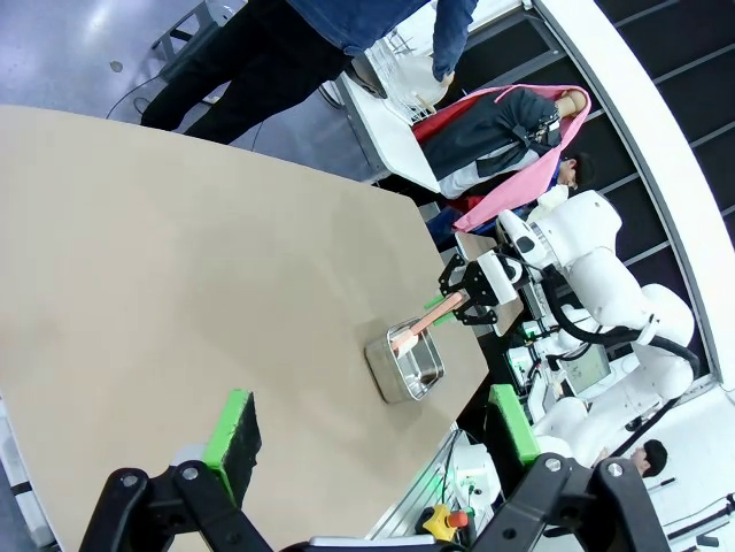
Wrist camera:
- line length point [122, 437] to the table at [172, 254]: 21.1 centimeters
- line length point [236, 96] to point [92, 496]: 115.9 centimeters
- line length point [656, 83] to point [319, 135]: 377.9 centimeters
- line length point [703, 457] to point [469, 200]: 344.2 centimeters
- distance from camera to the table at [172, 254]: 43.0 centimeters
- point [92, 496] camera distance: 24.8 centimeters
